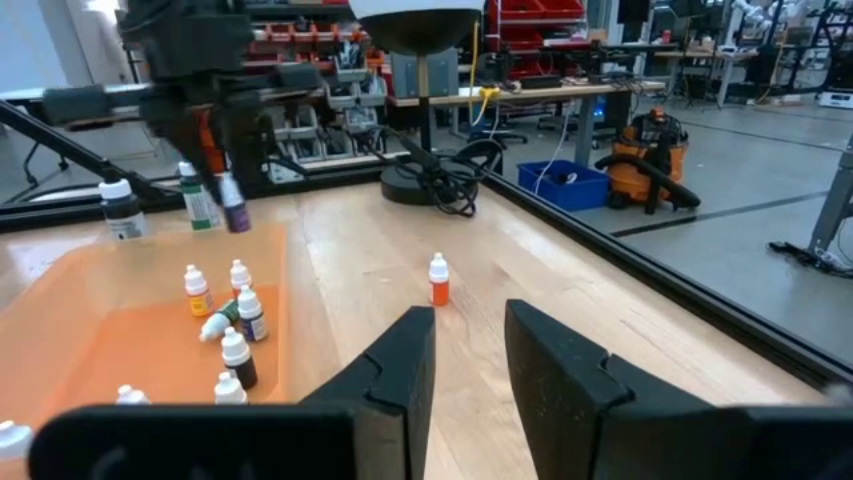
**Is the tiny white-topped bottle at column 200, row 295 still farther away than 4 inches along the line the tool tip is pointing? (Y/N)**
Y

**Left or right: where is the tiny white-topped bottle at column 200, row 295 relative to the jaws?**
Pretty sure it's left.

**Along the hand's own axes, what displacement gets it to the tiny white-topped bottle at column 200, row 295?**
The gripper should go 8.5 inches left, 4.8 inches down and 9.7 inches forward.

